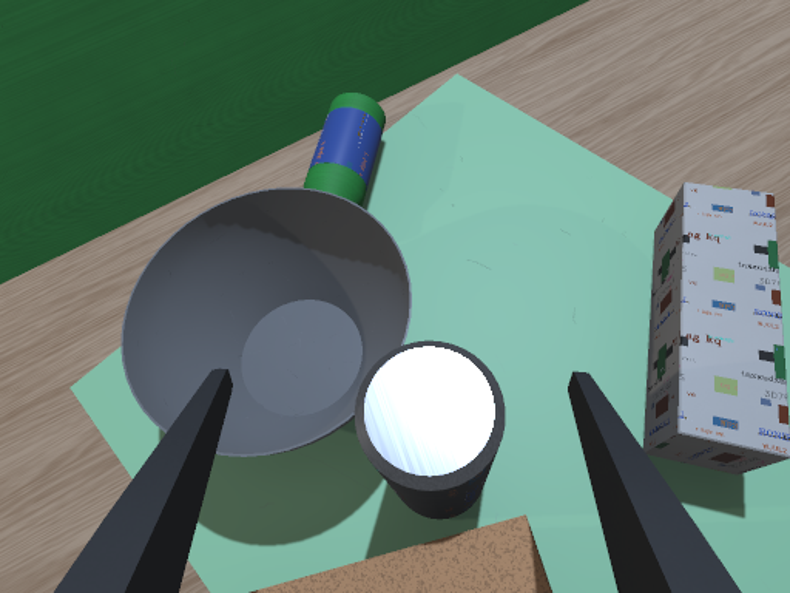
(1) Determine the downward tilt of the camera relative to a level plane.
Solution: 62 deg
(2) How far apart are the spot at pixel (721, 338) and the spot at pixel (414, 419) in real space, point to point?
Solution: 18 cm
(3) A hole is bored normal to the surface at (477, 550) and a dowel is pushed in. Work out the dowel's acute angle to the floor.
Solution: 90 deg
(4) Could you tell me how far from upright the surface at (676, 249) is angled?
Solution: 2 deg
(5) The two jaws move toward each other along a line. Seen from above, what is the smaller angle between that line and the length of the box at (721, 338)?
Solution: 76 deg
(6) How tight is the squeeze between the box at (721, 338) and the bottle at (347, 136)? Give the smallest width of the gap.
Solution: 20 cm
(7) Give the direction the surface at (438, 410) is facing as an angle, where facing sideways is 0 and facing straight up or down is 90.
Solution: 90 deg
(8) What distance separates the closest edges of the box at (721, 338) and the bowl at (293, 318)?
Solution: 13 cm
